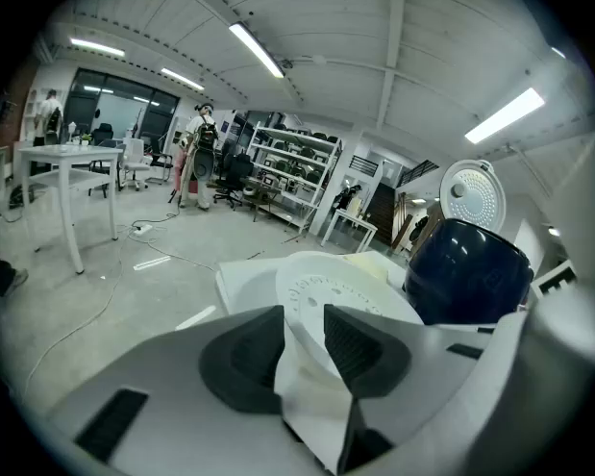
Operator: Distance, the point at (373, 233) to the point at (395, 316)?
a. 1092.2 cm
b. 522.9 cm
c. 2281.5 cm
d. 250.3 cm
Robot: d. 250.3 cm
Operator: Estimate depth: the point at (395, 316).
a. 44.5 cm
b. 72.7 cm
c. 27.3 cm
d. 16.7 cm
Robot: d. 16.7 cm
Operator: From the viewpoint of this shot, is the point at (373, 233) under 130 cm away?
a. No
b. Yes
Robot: a. No
